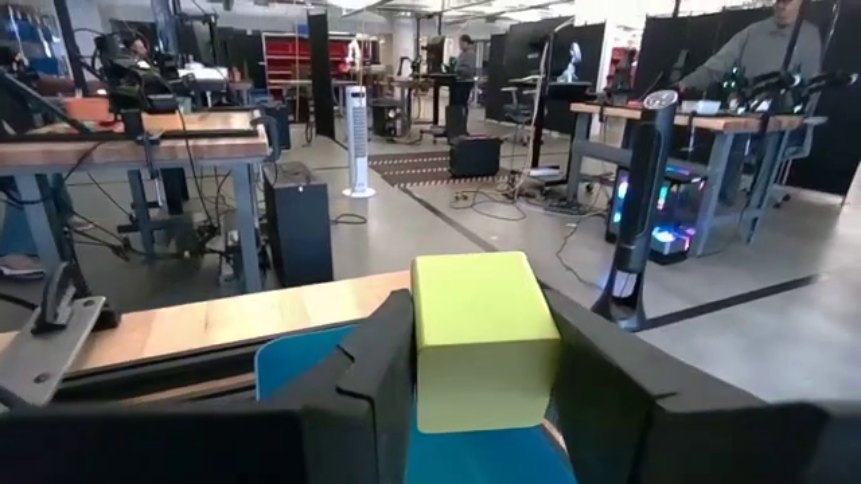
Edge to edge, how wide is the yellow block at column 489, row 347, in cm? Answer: roughly 2.8 centimeters
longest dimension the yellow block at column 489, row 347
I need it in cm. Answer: roughly 4.1 centimeters
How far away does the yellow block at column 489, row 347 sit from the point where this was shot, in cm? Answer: roughly 8.8 centimeters
